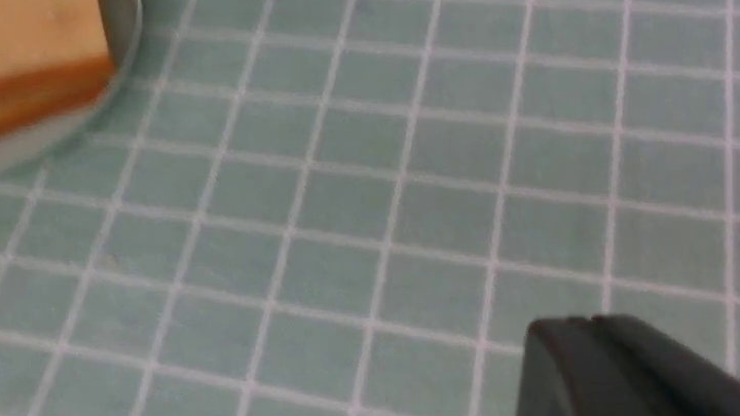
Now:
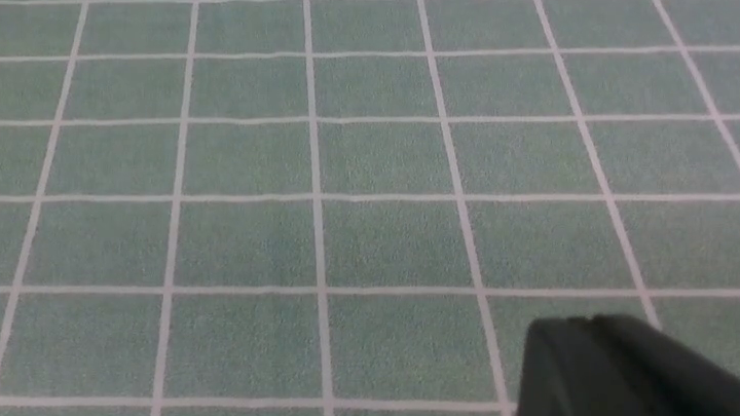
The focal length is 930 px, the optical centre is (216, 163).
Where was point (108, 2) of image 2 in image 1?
[457, 0]
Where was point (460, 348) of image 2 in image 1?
[702, 339]
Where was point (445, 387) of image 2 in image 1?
hidden
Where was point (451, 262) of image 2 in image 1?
[709, 271]
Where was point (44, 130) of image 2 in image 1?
[405, 117]
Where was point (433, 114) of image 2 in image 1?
[722, 138]
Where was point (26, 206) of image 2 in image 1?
[393, 183]
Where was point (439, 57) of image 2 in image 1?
[737, 80]
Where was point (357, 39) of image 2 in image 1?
[666, 55]
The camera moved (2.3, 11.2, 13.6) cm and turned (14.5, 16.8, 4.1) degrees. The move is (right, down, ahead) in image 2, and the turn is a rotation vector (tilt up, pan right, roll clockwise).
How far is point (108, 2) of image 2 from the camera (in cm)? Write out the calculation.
In image 1: (457, 0)
Lens distortion: small
Corrected for the turn = (457, 0) rotated by (-14.5, -16.8, -4.1) degrees = (173, 233)
Disparity in y = 233 − 2 = 231 px
Pixels from centre = 233 − 163 = 70 px
Depth = (focal length × move down − pixels from centre × move ahead) / disparity = (930 × 11.2 − 70 × 13.6) / 231 = (10416 − 952) / 231 = 9464 / 231 = 41.0 cm
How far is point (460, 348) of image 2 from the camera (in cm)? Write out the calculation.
In image 1: (702, 339)
Lens distortion: small
Corrected for the turn = (702, 339) rotated by (-14.5, -16.8, -4.1) degrees = (434, 542)
Disparity in y = 542 − 348 = 194 px
Pixels from centre = 542 − 163 = 379 px
Depth = (focal length × move down − pixels from centre × move ahead) / disparity = (930 × 11.2 − 379 × 13.6) / 194 = (10416 − 5154.4) / 194 = 5261.6 / 194 = 27.1 cm
